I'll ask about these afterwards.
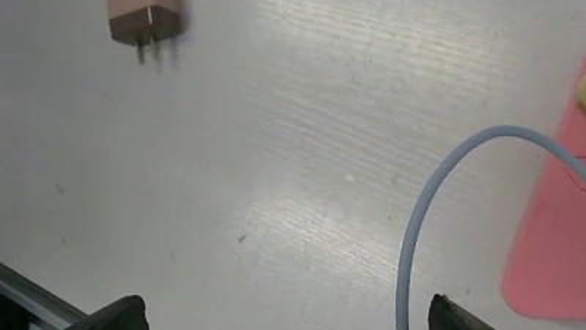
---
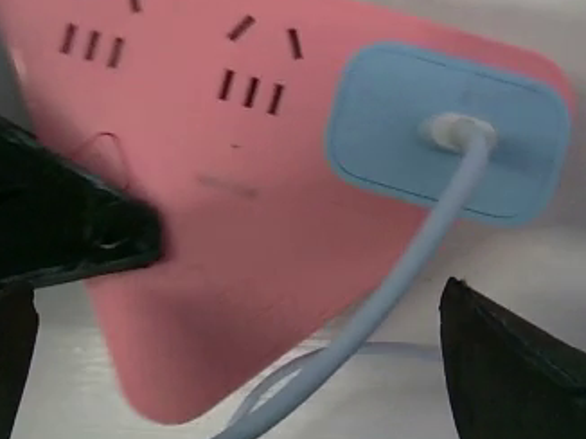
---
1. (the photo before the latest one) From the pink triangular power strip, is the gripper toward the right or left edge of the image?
left
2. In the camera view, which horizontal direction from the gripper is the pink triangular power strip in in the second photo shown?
left
